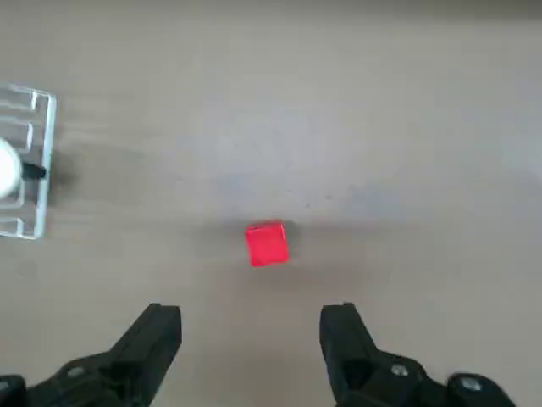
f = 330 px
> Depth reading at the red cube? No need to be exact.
419mm.
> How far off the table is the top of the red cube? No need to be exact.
97mm.
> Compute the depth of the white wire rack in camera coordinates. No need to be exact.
501mm.
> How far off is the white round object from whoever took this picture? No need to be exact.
411mm.
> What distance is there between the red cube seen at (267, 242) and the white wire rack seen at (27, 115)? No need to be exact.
424mm.
